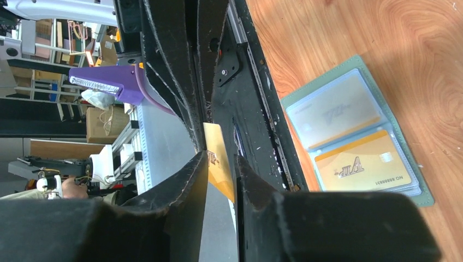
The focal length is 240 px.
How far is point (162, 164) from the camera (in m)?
0.641
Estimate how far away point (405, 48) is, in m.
0.227
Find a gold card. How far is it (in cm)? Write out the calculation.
Pixel: (362, 166)
Opposite edges: (321, 186), (399, 155)
Size in pixels = √((399 - 321)² + (186 - 155)²) = 84 px
Actual size ≈ 8.7 cm
Depth = focal length × actual size / size in pixels = 240 × 8.7 / 84 = 24.9 cm
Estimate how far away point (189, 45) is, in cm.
14.6
